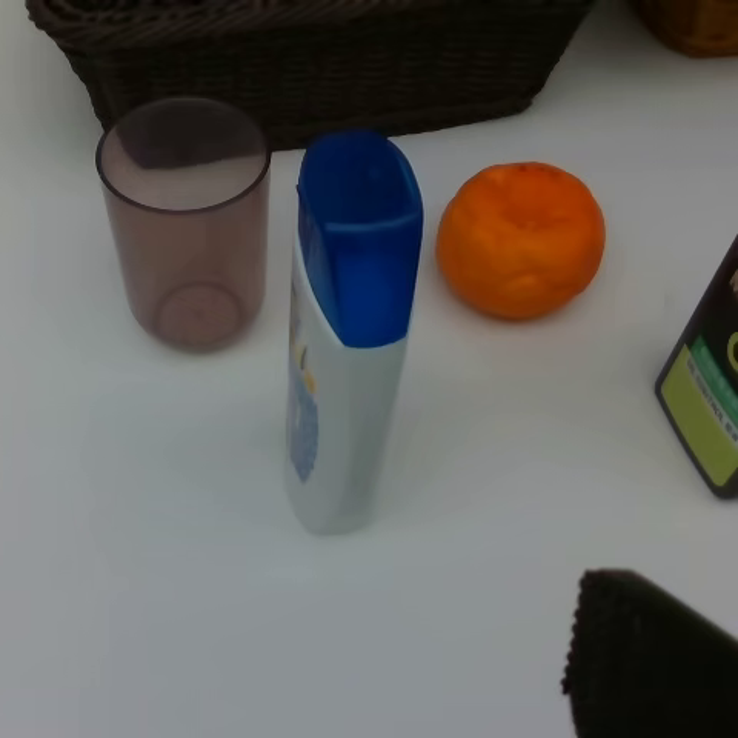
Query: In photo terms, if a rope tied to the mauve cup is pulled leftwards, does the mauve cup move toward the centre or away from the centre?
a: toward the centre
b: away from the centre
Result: b
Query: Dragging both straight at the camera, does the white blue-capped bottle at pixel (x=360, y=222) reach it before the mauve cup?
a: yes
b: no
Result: a
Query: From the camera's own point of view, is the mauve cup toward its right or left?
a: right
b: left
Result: b
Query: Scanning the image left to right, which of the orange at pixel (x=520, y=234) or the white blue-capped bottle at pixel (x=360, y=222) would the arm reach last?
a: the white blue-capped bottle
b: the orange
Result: b
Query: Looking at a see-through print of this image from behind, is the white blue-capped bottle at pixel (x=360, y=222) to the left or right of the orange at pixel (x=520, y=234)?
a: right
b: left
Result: a
